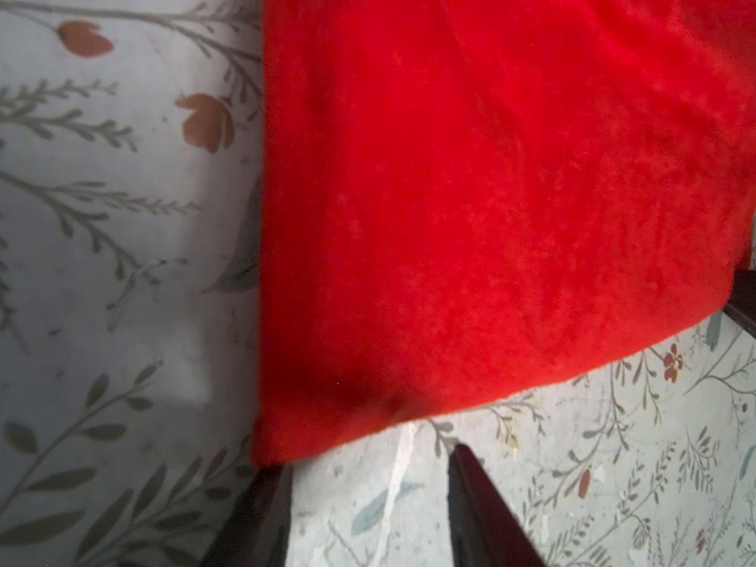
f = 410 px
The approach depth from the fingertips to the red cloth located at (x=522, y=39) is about 6.1cm.
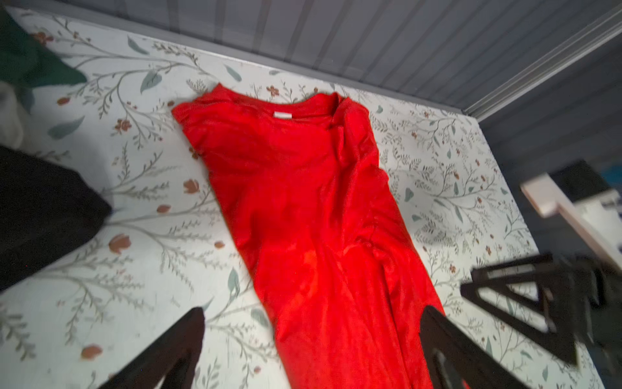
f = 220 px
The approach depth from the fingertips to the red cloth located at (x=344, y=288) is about 11.7cm.
